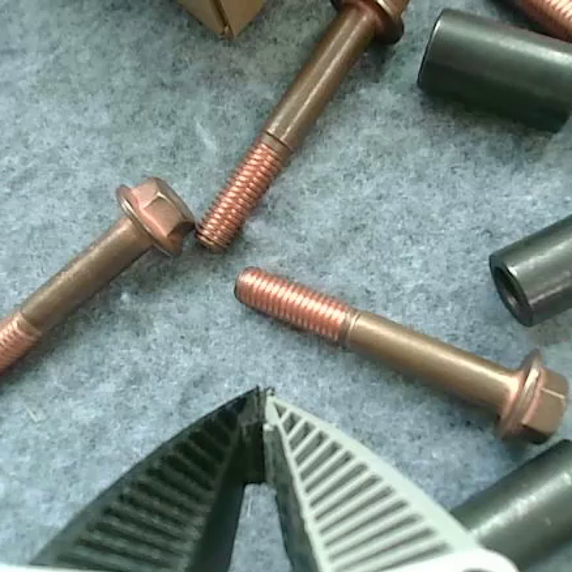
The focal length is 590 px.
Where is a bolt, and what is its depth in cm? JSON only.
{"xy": [402, 353], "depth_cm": 12.9}
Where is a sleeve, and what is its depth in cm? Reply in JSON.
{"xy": [541, 503], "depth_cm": 11.7}
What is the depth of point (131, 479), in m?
0.096
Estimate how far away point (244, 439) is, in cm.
11.5
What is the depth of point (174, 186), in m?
0.151
